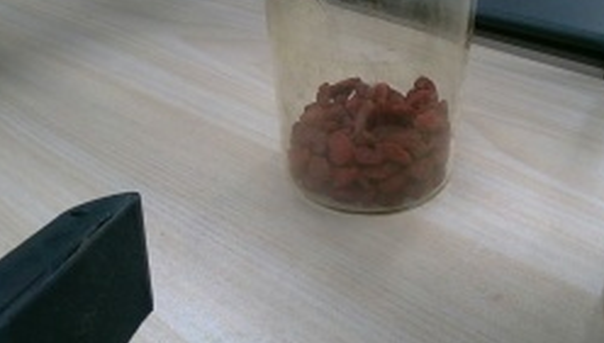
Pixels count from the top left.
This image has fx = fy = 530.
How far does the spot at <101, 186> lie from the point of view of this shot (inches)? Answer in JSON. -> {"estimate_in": 8.1}
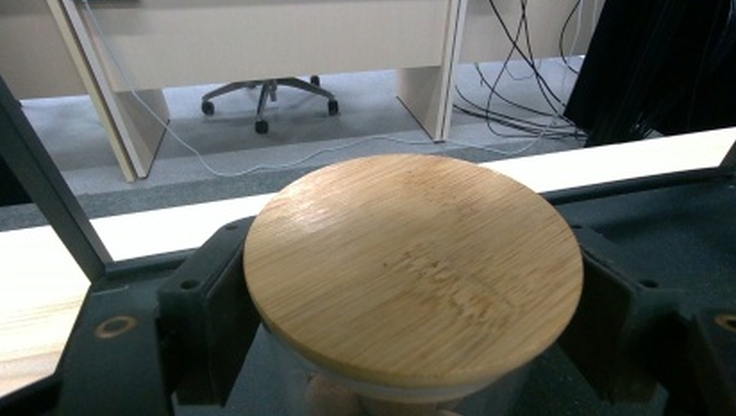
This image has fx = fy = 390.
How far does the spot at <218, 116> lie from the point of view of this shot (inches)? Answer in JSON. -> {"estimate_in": 73.0}
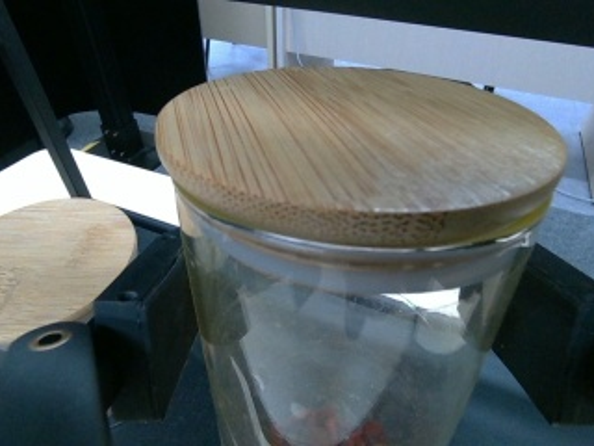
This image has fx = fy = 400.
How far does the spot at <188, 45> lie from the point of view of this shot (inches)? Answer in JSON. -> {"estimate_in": 44.3}
